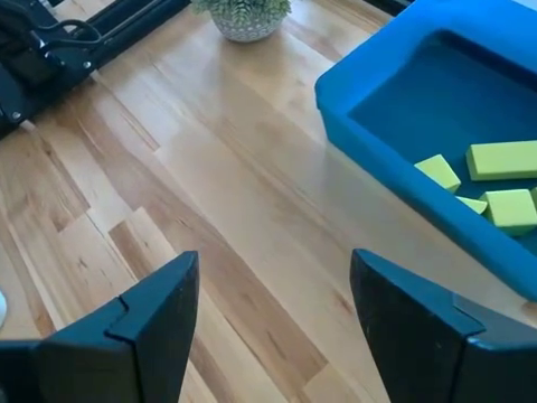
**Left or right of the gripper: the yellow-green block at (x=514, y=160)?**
right

